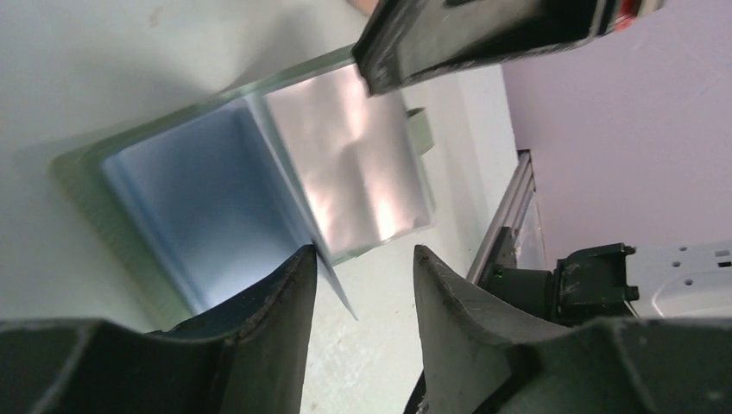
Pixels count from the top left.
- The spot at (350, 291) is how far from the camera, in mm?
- Approximately 230 mm.
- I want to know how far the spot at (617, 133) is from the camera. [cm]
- Around 56.5 cm.
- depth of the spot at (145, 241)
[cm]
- Depth: 12.7 cm.
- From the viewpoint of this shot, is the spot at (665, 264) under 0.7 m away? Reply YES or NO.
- YES.
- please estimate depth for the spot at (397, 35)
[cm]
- Approximately 12.1 cm.
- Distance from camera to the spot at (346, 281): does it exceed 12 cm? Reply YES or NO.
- YES.
